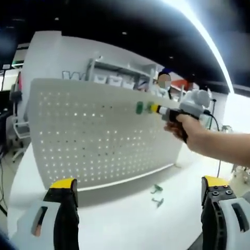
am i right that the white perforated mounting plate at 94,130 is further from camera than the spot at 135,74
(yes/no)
no
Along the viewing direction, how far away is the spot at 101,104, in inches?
12.1 in
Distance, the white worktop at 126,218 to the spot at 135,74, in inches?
118.1 in
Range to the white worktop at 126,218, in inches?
10.1 in
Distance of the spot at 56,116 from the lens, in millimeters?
254 mm
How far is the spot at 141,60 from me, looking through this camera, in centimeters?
300.4 cm
